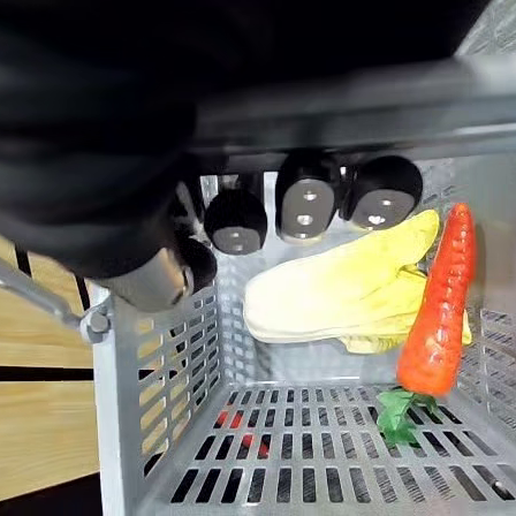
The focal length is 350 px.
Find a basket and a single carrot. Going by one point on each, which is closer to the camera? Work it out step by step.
Basket: at (157, 366), depth ≈ 21.8 cm
Single carrot: at (438, 309), depth ≈ 25.9 cm
Comparison: 21.8 < 25.9
Closer: basket
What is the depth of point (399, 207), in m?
0.091
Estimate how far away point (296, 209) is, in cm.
8.8
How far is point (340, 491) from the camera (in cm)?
20.2
